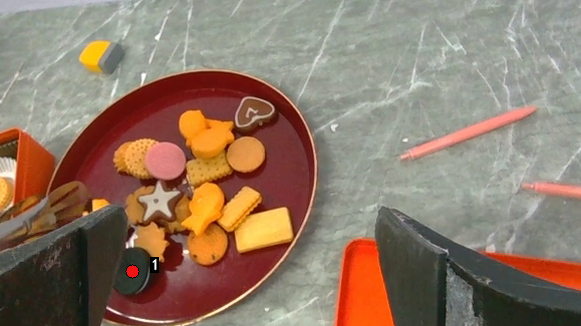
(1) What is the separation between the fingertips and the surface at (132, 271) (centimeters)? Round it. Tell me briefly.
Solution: Around 30 centimeters to the surface at (132, 271).
